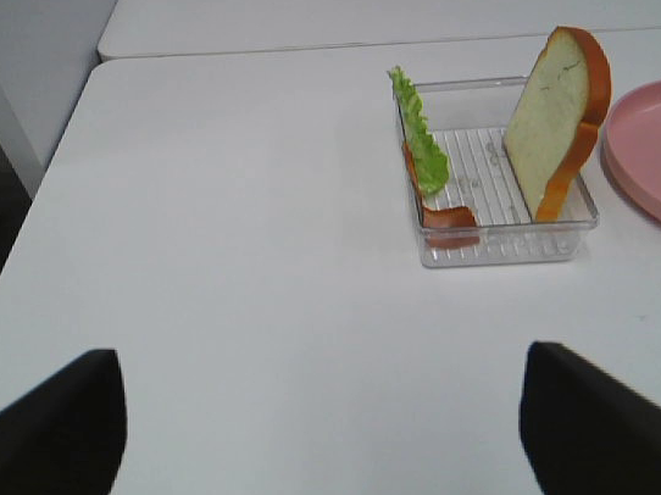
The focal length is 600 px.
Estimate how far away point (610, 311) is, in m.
0.449
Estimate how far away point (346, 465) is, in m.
0.381
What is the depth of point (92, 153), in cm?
60.3
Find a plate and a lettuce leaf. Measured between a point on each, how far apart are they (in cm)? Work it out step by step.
Plate: at (657, 145), depth: about 55.9 cm
Lettuce leaf: at (433, 173), depth: about 52.5 cm
Gap in the image plane: about 21.4 cm
Depth gap = 55.9 - 52.5 = 3.4 cm
Total distance = sqrt(gap in the image plane^2 + depth gap^2) = sqrt(21.4^2 + 3.4^2) = 21.7 cm
